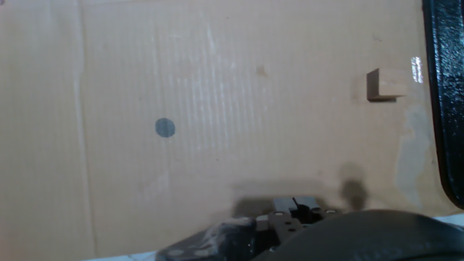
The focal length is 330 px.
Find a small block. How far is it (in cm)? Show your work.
Pixel: (387, 80)
Endpoints: (387, 69), (387, 99)
Apparent span = 99 - 69 = 30 px
True span: about 3.2 cm
Depth = focal length * true span / apparent span = 330 * 3.2 / 30 = 35.2 cm
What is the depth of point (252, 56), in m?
0.369
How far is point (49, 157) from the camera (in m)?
0.353
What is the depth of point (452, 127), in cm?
36.6
